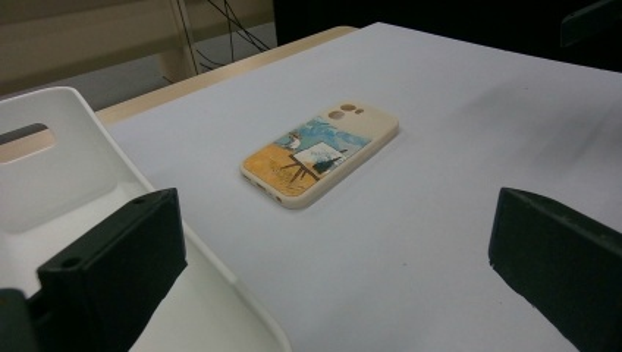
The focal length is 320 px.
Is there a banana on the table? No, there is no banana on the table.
Camera distance of the surface at <31, 272> in inches? Roughly is fine. That's 9 inches.
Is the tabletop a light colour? Yes, the tabletop is white or very pale.
Give the depth of the surface at <285, 225> relative to the camera. (in inches) Roughly is fine. Estimated at 10 inches.
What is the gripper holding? The gripper isn't holding anything.
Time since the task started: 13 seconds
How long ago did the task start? 13 seconds ago
the white bin @ <66, 198> or the surface at <462, 128> nearer to camera It's the white bin @ <66, 198>.
